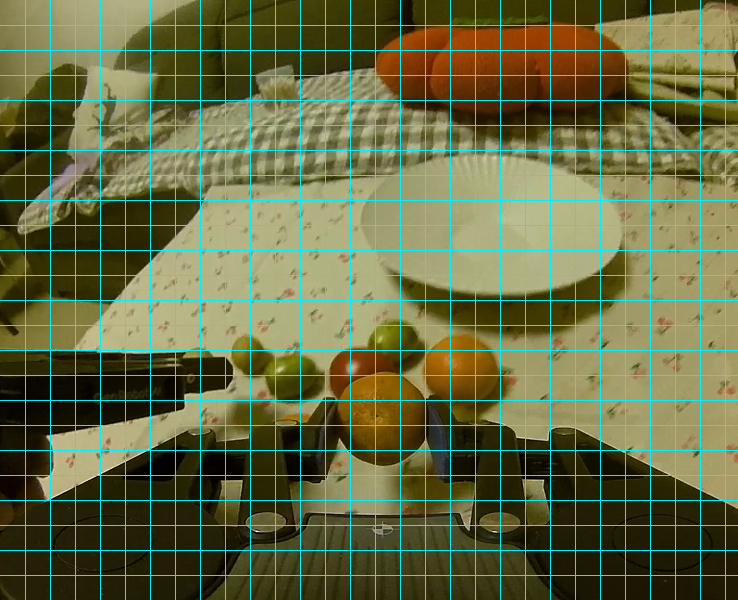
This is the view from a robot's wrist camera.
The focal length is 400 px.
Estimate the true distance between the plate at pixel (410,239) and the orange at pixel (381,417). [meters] ~0.219 m
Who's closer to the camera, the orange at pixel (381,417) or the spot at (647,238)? the orange at pixel (381,417)
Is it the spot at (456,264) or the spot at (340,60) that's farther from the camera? the spot at (340,60)
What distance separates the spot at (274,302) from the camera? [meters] ~0.335 m
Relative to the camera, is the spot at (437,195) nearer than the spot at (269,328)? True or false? false
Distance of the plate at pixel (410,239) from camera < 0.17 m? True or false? false
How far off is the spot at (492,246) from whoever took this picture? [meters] ~0.321 m
